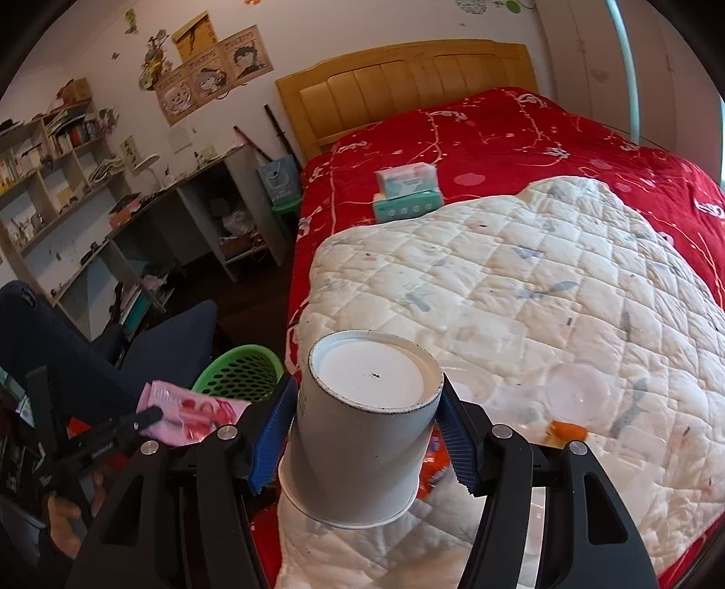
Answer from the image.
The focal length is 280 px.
Of the spot at pixel (x=244, y=135) and the white paper cup at (x=363, y=435), the camera is closer to the white paper cup at (x=363, y=435).
In this photo, of the red-covered bed at (x=499, y=136) and the white quilt at (x=521, y=281), the one closer to the camera is the white quilt.
In the real scene, the white paper cup at (x=363, y=435) and the white quilt at (x=521, y=281) are separated by 36.2 cm, point to point.
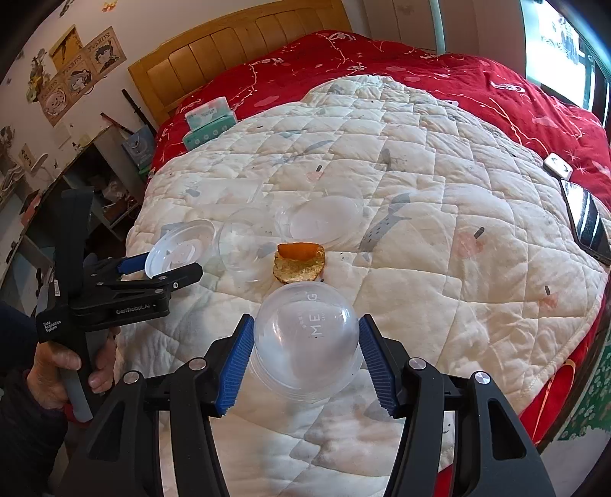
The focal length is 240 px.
Of the spot at pixel (x=447, y=308) and the spot at pixel (x=309, y=129), the camera is closer to the spot at pixel (x=447, y=308).
In this photo, of the spot at pixel (x=438, y=142) and the spot at pixel (x=115, y=311), the one closer to the camera is the spot at pixel (x=115, y=311).
In the real scene, the spot at pixel (x=438, y=142) and the spot at pixel (x=225, y=351) are separated by 37.6 cm, point to point.
